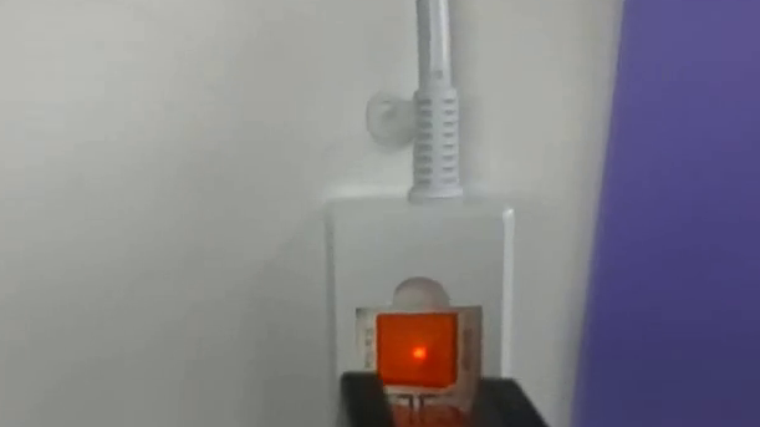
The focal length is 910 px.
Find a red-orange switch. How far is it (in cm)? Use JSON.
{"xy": [416, 337], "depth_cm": 23.8}
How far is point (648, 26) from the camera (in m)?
0.251
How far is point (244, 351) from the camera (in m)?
0.283
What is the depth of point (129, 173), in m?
0.274
